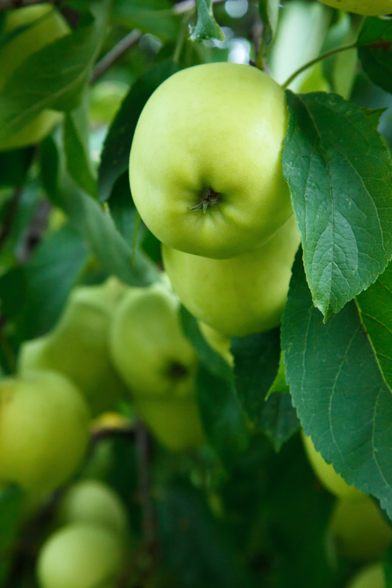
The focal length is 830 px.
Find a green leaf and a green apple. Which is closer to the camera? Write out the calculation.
Green leaf: pixel (217, 396), depth ≈ 45.0 cm
Green apple: pixel (213, 160), depth ≈ 28.6 cm
Depths: 28.6 < 45.0
Answer: green apple
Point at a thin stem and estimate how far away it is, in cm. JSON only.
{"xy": [316, 61], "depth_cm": 33.8}
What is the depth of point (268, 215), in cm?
29.3
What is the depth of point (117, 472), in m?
0.623
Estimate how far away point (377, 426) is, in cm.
31.2
